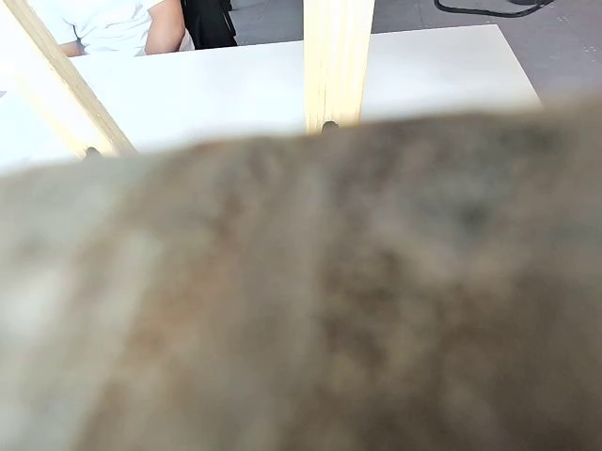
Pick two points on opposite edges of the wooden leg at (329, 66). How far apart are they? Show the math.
Actual size: about 2.1 cm
Endpoints: (305, 66), (366, 66)
Size in pixels = 366 - 305 = 61 px
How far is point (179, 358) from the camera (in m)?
0.052
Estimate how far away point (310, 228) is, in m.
0.062
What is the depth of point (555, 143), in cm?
7.0
